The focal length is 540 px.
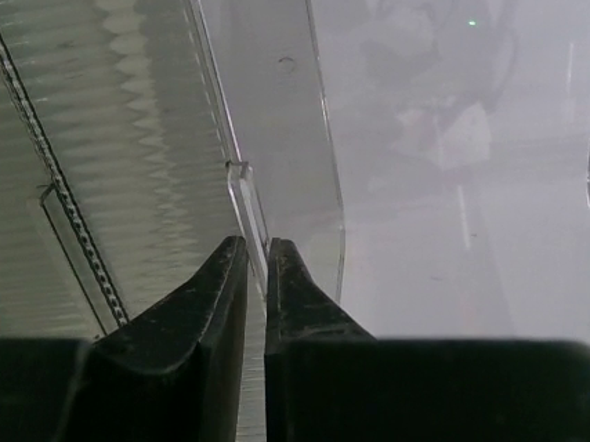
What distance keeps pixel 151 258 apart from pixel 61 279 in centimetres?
3.1

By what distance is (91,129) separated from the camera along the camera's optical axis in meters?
0.136

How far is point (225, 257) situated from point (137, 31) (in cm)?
5.7

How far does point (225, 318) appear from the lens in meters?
0.091

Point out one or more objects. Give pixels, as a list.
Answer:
- clear drawer box (263,58)

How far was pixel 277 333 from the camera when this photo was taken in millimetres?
83

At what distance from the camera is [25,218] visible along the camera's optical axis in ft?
0.499

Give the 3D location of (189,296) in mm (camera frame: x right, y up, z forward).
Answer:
(-19, -14, 99)

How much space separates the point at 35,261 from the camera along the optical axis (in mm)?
160

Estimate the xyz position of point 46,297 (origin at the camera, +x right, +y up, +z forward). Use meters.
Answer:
(-0.077, -0.024, 0.168)

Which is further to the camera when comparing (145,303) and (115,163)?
(145,303)

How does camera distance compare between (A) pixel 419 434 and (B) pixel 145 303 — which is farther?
(B) pixel 145 303

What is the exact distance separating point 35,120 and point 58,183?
0.060ft

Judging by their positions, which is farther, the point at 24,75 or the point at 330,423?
the point at 24,75

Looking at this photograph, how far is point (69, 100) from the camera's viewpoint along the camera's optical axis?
133 millimetres

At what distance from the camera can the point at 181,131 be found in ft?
0.444

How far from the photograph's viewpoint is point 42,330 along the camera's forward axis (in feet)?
0.579
